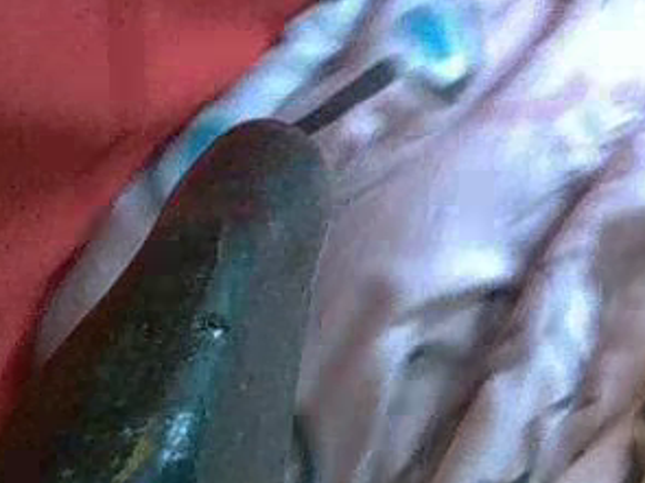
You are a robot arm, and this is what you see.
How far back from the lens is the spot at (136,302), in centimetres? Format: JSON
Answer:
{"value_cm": 7.2}
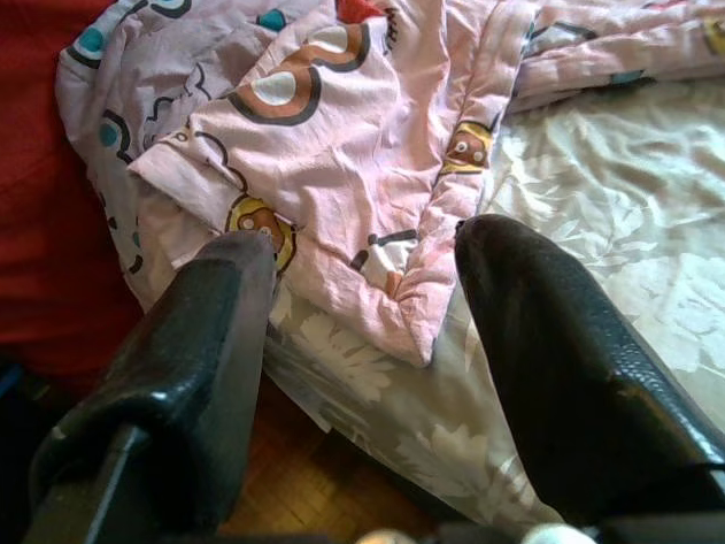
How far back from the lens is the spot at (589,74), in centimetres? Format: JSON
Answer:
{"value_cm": 47.1}
